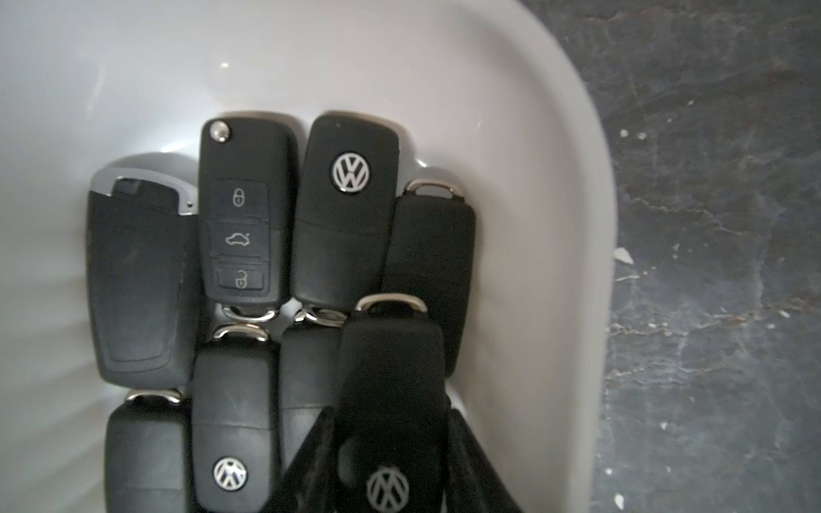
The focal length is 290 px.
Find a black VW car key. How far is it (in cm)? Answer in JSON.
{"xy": [343, 214], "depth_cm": 9.7}
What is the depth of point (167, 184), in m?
0.10
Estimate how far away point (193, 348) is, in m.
0.11
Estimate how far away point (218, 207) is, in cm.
9.9
